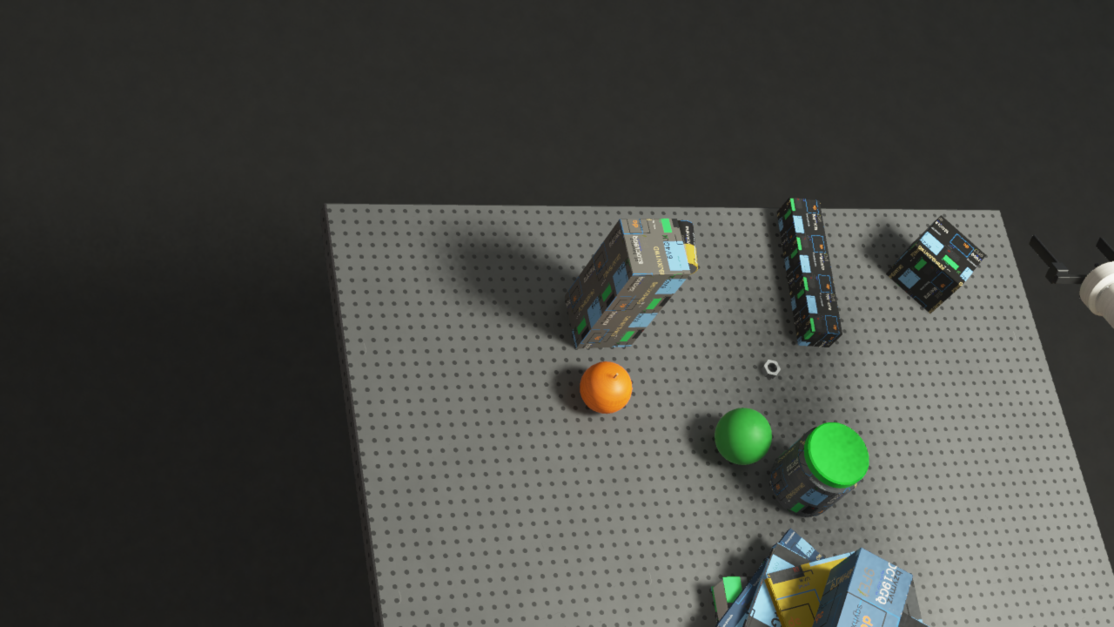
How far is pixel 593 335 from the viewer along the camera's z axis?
2.076m

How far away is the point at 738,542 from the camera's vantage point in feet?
6.744

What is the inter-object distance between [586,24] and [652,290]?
1.631 meters

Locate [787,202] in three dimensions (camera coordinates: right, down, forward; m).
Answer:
(0.292, -0.141, 2.265)

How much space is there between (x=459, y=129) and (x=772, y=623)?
5.175 ft

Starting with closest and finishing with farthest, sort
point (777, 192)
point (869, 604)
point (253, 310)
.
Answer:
point (869, 604) → point (253, 310) → point (777, 192)

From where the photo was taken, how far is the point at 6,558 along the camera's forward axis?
2689mm

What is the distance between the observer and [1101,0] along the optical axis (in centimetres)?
405.2

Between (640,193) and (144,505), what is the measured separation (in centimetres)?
112.8

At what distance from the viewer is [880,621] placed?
1.903 m

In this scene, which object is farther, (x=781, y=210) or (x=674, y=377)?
(x=781, y=210)

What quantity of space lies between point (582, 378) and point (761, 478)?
24.9 centimetres

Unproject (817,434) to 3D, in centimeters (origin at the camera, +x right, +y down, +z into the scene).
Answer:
(29.7, 13.8, 203.0)

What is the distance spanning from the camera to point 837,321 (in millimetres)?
2195

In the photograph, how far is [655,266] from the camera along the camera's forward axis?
195.8 cm

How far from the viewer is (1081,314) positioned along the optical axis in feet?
11.830

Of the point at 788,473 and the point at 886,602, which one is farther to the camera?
the point at 788,473
